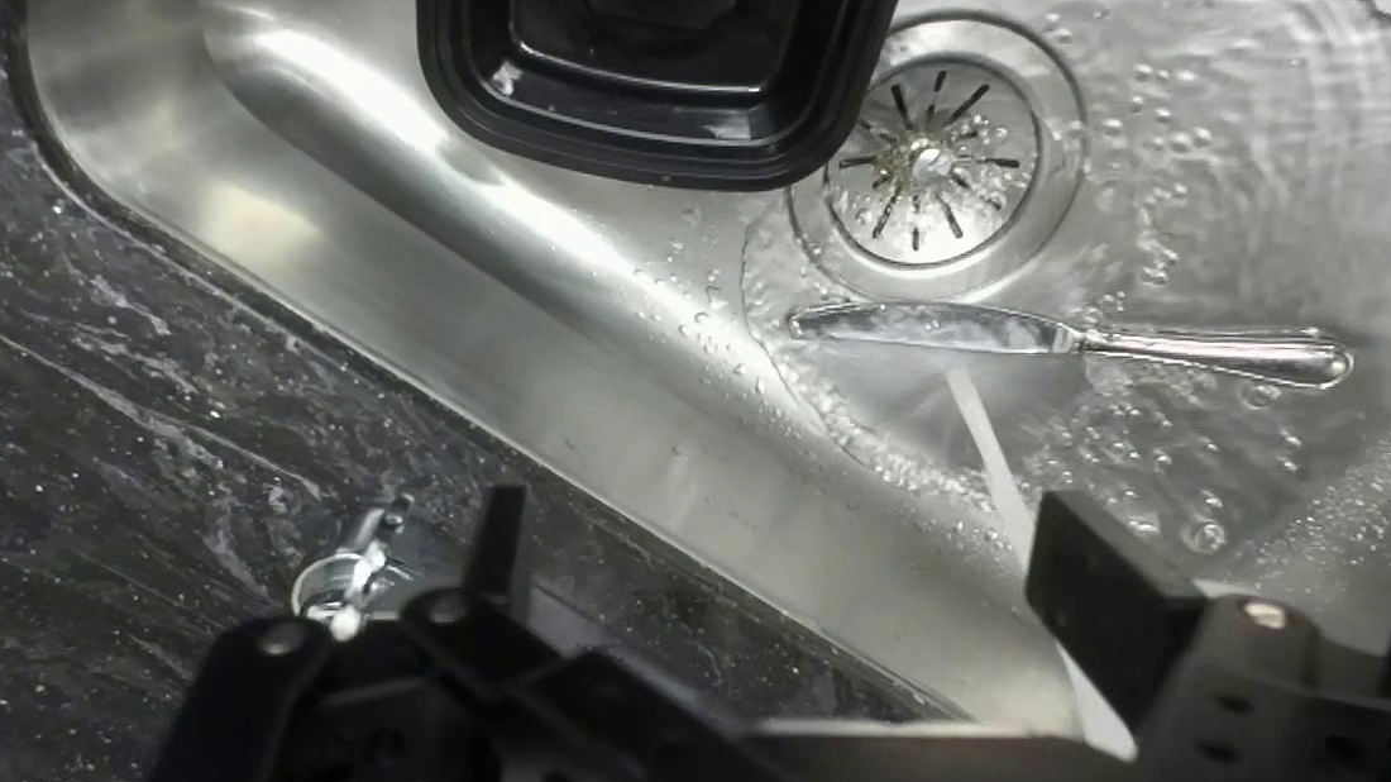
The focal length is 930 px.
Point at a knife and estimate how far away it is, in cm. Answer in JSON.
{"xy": [933, 323], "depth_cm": 39.6}
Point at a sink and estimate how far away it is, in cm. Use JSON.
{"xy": [516, 366], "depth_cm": 32.6}
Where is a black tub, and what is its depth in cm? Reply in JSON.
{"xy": [617, 152], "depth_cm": 32.2}
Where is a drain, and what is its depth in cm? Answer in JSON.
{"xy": [933, 157], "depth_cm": 36.4}
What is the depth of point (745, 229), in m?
0.383
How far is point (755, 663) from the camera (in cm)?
31.1
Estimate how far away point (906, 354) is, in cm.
40.3
